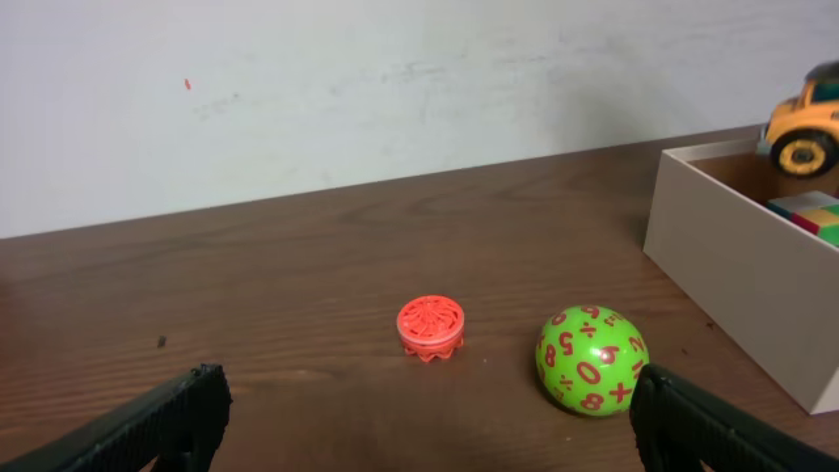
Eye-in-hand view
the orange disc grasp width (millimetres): 49
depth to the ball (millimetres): 235
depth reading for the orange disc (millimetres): 321
